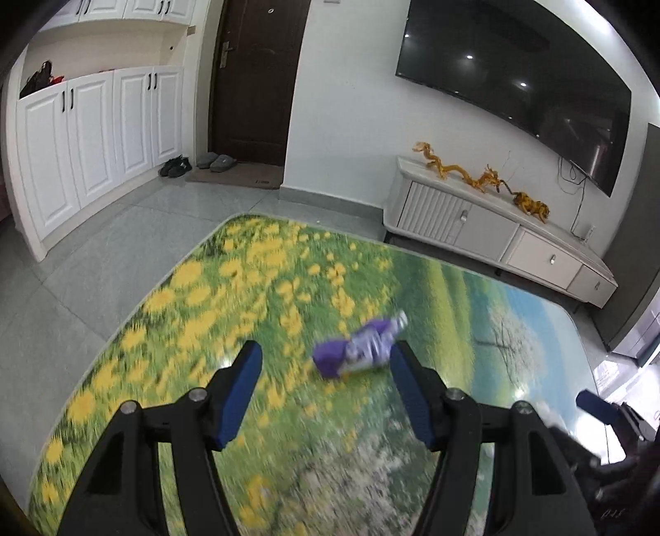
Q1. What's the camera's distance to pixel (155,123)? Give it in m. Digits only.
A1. 1.317

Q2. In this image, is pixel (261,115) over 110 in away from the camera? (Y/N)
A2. N

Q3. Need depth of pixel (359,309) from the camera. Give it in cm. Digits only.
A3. 24.1

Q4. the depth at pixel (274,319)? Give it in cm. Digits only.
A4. 21.6

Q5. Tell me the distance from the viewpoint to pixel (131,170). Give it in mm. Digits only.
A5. 1301

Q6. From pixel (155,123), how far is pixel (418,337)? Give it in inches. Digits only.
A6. 84.7

